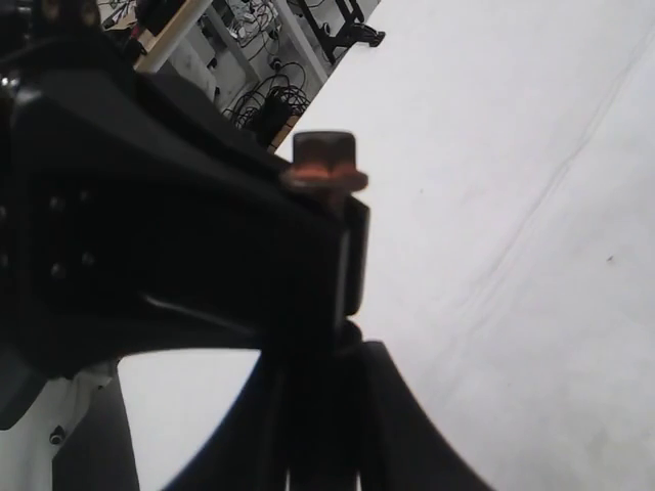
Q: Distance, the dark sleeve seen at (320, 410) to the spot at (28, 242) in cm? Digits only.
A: 7.0
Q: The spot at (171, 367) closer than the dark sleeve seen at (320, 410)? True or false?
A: False
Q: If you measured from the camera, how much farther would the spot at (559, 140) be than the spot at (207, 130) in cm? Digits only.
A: 25.1
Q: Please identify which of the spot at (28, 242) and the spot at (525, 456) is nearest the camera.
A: spot at (28, 242)
